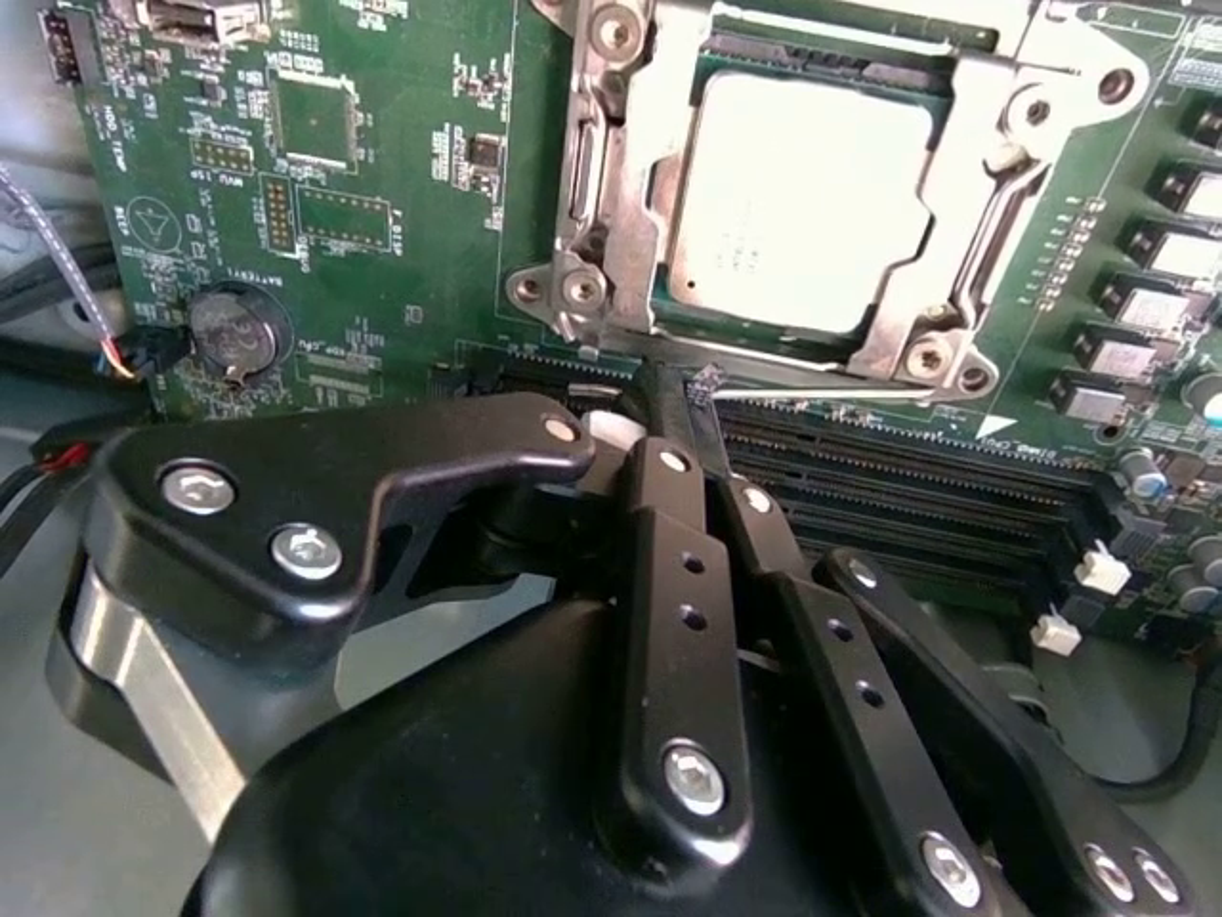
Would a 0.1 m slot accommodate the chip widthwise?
Yes
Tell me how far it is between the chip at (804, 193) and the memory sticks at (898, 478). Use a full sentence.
Measured point to point, the chip and the memory sticks are 0.072 m apart.
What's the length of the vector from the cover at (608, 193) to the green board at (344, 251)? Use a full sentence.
Taking depth into account, the cover and the green board are 0.061 m apart.
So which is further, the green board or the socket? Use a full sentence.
Between the green board and the socket, the greater distance from the camera belongs to the green board.
